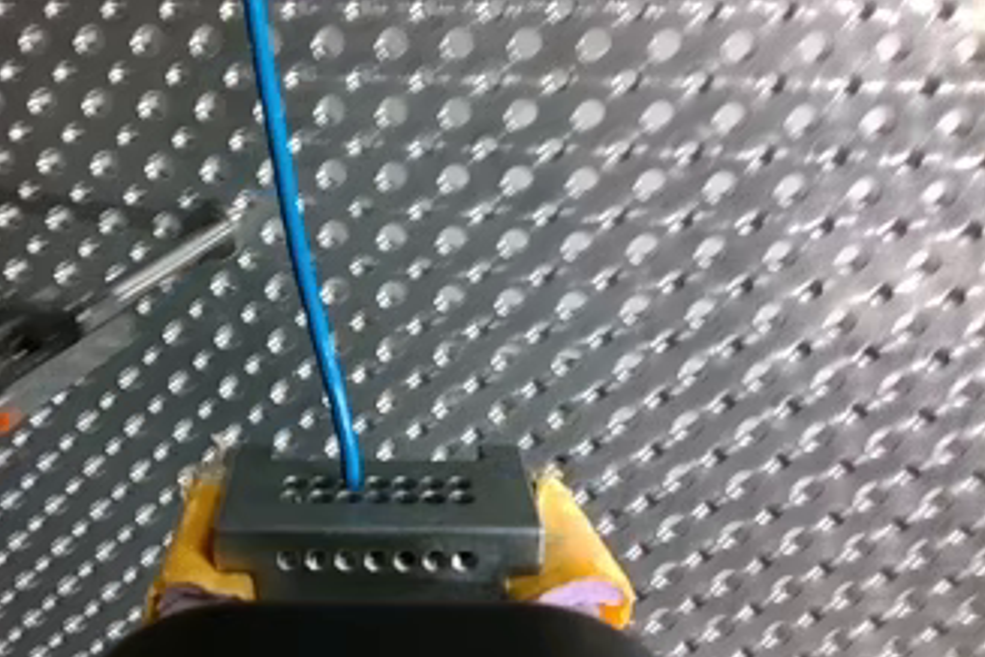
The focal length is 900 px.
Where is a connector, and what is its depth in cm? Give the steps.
Location: (378, 522)
Endpoints: (215, 524), (537, 524)
Span in pixels = 537 - 215 = 322 px
Physical span ≈ 4.1 cm
Depth = focal length · physical span / span in pixels = 900 · 4.1 / 322 = 11.5 cm
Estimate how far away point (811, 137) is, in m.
0.263
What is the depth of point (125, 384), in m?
0.346
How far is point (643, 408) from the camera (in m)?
0.305
